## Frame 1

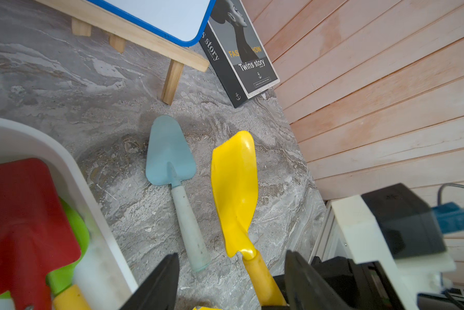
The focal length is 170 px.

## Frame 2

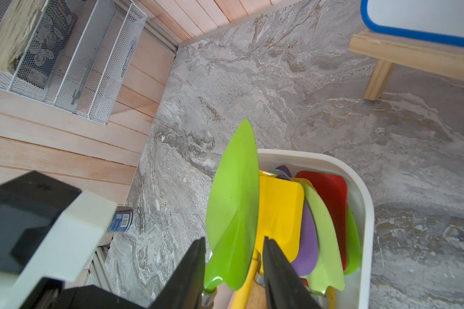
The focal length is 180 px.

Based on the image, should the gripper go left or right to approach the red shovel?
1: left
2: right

2

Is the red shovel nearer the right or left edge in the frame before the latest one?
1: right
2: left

2

